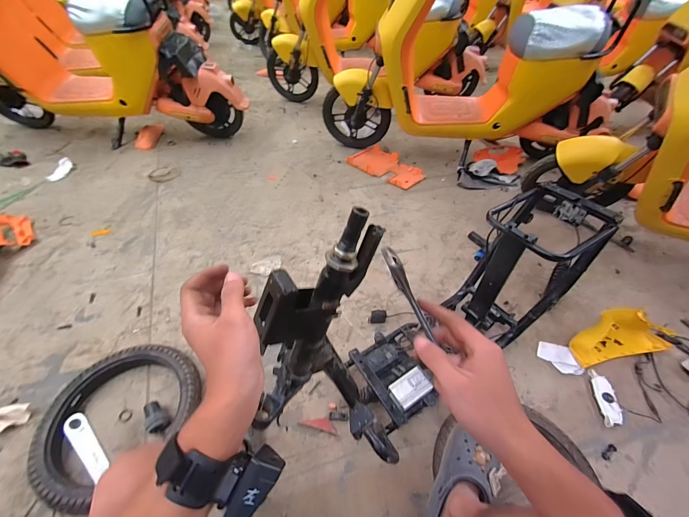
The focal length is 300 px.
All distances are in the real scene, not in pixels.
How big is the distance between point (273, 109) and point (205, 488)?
2358mm

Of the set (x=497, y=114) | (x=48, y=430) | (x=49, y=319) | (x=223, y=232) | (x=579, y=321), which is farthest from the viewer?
(x=497, y=114)

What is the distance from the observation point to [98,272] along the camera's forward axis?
109.6cm

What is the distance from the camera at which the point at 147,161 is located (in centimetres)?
163.7

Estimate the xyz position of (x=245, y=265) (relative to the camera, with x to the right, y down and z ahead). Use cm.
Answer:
(-38.2, 2.7, 115.5)

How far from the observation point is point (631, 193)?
137.2 cm

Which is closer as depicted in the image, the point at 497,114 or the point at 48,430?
the point at 48,430

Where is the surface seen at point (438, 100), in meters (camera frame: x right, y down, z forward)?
(0.504, -0.846, 1.597)

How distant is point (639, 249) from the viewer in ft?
4.32

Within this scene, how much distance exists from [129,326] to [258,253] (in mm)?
484

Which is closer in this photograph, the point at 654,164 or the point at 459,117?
the point at 654,164

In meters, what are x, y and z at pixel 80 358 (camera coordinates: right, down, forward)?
(-0.782, 0.296, 0.882)

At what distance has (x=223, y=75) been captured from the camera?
1555 millimetres

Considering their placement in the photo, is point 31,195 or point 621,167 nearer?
point 621,167

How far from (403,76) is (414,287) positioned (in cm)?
95.9

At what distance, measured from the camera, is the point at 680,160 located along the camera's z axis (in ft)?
2.98

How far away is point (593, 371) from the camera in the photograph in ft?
2.93

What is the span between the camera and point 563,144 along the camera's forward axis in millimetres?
1183

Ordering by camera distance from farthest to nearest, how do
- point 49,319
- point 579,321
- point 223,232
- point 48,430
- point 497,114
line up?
point 497,114, point 223,232, point 579,321, point 49,319, point 48,430

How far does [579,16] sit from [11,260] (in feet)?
7.83

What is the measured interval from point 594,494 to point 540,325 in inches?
37.00

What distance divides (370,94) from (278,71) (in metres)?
1.08

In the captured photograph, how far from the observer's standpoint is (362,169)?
64.68 inches
